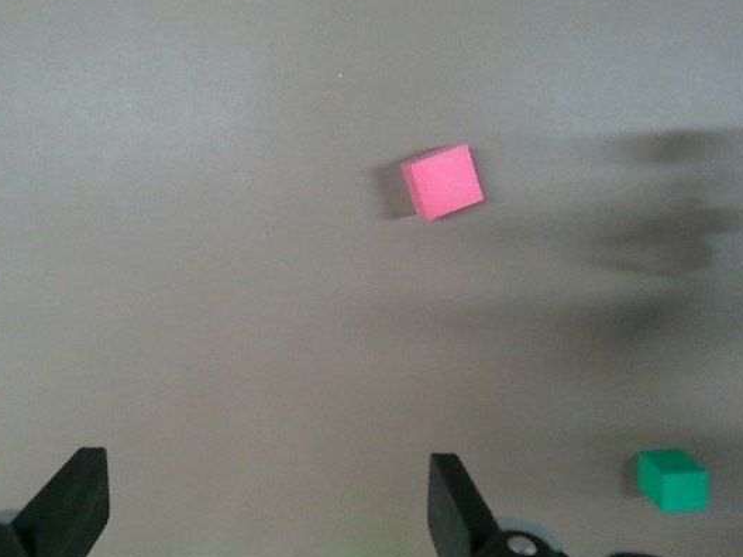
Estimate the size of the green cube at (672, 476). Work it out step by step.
True span: about 7.2 cm
Edge pixels: (672, 449), (672, 511)
Span in the image = 511 - 449 = 62 px
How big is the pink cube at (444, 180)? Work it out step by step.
True span: about 6.6 cm
Edge pixels: (409, 193), (473, 171)
Span in the image = sqrt((473 - 409)^2 + (193 - 171)^2) = 68 px
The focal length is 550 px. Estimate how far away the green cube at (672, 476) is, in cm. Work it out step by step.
Depth = focal length * true span / span in the image = 550 * 7.2 / 62 = 63.9 cm
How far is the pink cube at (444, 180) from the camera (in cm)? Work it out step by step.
Depth = focal length * true span / span in the image = 550 * 6.6 / 68 = 53.4 cm
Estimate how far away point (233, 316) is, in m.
0.64
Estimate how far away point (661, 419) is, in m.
0.66
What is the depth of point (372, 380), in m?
0.66
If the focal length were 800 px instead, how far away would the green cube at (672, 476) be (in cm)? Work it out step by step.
Depth = focal length * true span / span in the image = 800 * 7.2 / 62 = 92.9 cm
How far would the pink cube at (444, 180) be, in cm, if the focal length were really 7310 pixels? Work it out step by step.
Depth = focal length * true span / span in the image = 7310 * 6.6 / 68 = 709.5 cm
